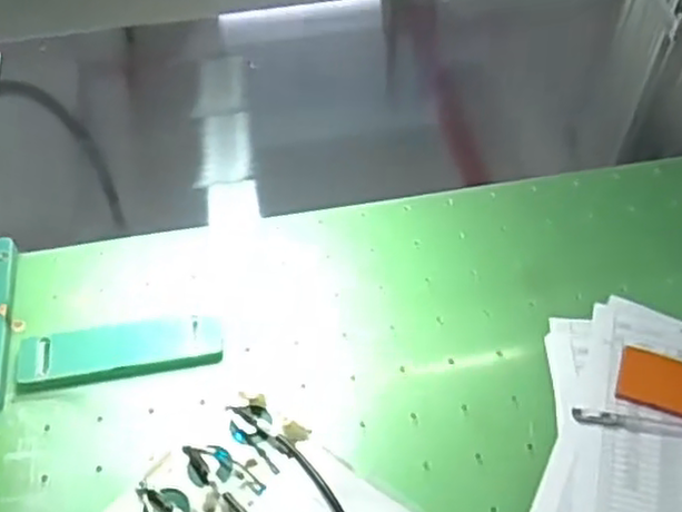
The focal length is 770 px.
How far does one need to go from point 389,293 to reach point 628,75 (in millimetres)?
598

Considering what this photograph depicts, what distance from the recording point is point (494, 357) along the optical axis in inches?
30.29

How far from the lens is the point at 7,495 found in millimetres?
698

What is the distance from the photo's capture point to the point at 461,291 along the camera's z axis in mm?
819

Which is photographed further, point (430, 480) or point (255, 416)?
point (430, 480)

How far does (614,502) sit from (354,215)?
1.320ft

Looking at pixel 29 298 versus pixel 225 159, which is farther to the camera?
pixel 225 159

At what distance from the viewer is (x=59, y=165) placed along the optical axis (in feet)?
5.057

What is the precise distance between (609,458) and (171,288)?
463mm

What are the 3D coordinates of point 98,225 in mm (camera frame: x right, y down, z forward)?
(-517, -65, 1645)

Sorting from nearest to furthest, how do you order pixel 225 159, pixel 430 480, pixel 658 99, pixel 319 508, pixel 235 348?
pixel 319 508 → pixel 430 480 → pixel 235 348 → pixel 658 99 → pixel 225 159

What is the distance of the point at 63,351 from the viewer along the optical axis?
0.771 metres

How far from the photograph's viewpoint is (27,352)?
763 mm

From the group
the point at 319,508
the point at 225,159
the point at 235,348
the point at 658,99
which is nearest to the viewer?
the point at 319,508

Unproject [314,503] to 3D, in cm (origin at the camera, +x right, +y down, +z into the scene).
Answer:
(-1.8, 17.1, 53.6)

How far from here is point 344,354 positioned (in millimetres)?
778

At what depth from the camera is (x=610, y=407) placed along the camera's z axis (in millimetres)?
725

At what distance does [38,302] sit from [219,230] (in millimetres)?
207

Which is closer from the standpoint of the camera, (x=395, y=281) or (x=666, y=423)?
(x=666, y=423)

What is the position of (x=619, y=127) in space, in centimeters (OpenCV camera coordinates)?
(44.8, -20.7, 125.3)

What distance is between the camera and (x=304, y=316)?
0.808 metres

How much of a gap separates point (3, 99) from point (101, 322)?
0.775 metres
